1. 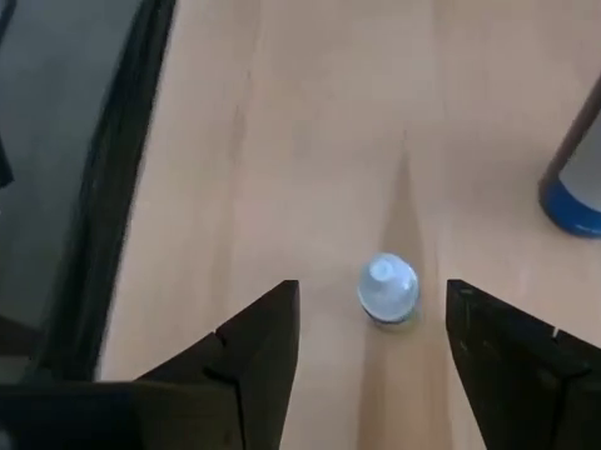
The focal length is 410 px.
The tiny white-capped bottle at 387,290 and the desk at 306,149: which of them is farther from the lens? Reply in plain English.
The desk, I'd say.
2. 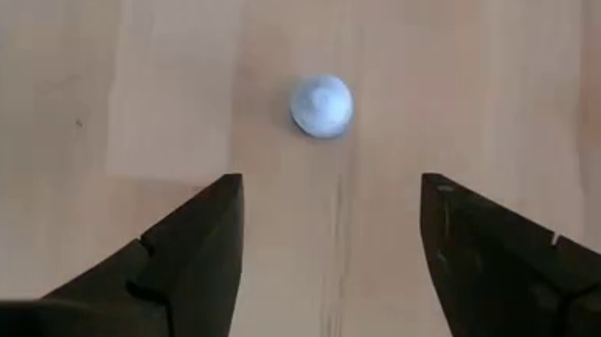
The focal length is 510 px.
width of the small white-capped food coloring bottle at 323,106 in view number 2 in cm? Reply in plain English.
About 2.0 cm, judging by the image.
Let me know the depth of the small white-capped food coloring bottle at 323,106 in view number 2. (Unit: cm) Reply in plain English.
Depth: 14.5 cm.
